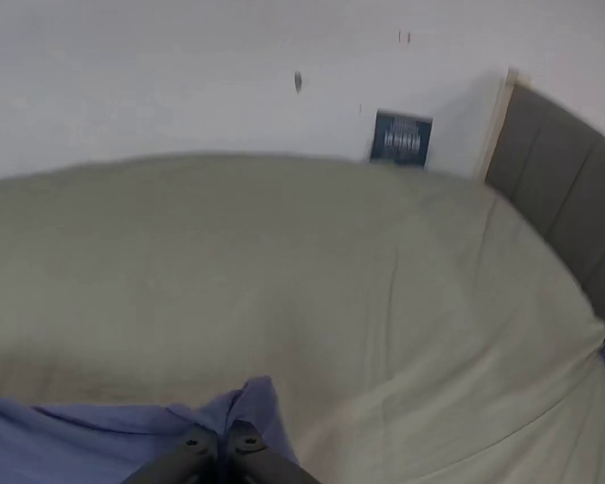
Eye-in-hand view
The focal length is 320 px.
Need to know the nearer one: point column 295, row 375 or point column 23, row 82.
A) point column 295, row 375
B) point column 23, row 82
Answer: A) point column 295, row 375
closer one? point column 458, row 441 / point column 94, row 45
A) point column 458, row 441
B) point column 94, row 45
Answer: A) point column 458, row 441
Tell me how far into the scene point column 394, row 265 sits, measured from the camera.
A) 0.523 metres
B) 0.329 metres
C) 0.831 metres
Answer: A) 0.523 metres
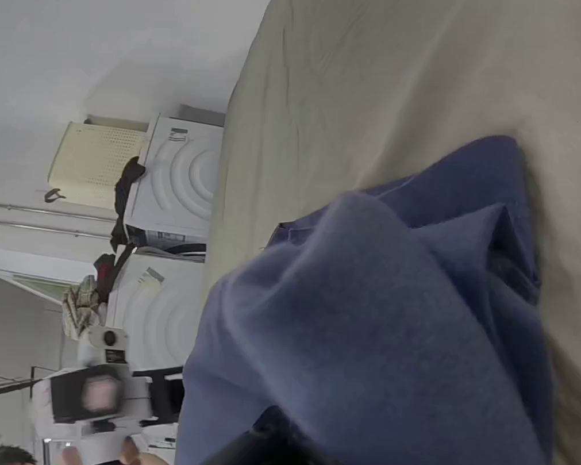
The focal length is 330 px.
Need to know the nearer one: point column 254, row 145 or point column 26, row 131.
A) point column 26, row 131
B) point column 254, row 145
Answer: B) point column 254, row 145
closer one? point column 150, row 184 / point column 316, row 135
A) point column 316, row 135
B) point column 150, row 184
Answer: A) point column 316, row 135
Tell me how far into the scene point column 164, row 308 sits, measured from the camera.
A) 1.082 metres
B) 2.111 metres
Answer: A) 1.082 metres
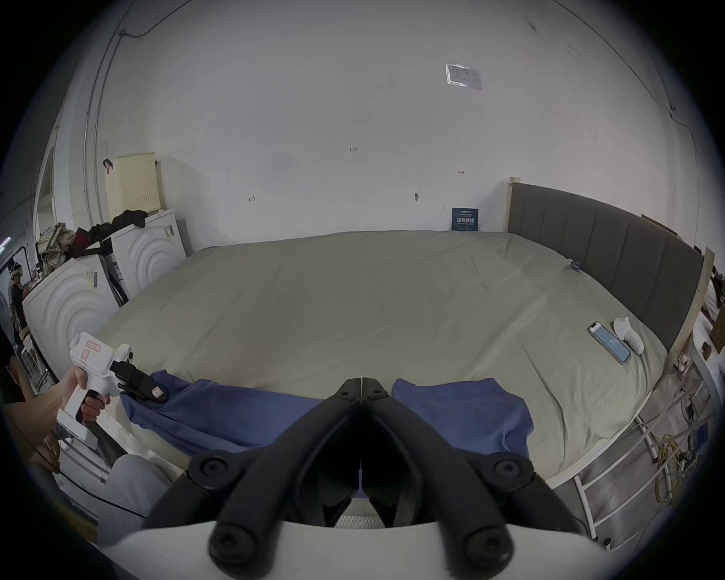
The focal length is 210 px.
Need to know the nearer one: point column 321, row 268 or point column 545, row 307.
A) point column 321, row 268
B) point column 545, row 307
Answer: B) point column 545, row 307
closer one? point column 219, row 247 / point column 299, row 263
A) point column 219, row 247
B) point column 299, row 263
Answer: B) point column 299, row 263
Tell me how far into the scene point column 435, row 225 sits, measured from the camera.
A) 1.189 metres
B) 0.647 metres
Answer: A) 1.189 metres
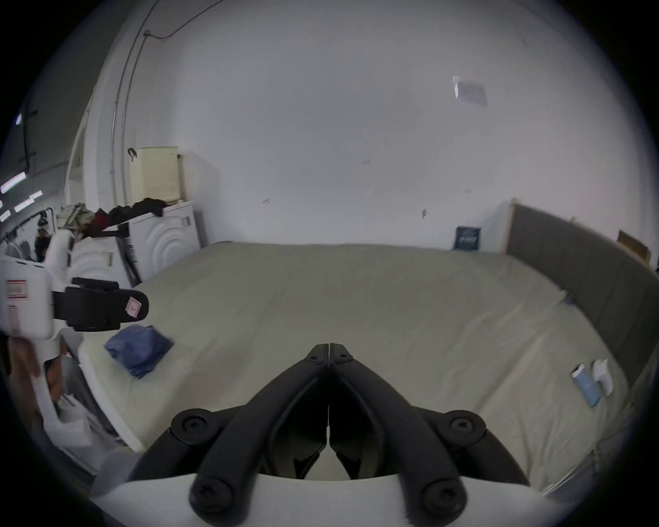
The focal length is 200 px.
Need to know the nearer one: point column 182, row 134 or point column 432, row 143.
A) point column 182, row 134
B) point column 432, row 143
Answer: B) point column 432, row 143
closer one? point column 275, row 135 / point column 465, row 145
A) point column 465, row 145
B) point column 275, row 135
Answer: A) point column 465, row 145
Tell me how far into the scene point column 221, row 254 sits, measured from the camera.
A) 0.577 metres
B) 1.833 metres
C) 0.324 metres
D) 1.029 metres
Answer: D) 1.029 metres
